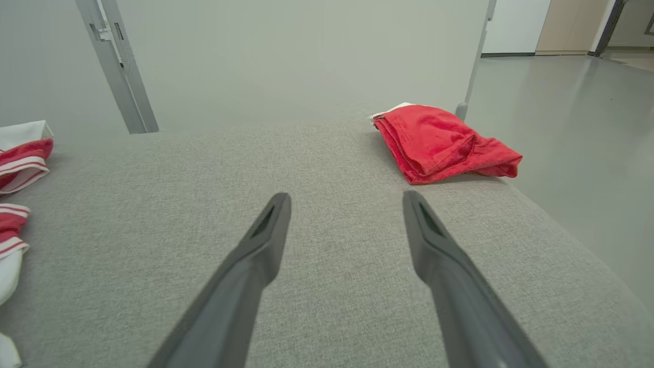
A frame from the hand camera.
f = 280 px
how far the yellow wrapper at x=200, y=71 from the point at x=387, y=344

yellow wrapper not visible

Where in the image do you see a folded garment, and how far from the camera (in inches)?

x=438, y=142, 13.4 inches

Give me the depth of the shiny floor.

around 51.4 inches

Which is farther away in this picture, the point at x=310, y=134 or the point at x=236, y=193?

the point at x=310, y=134

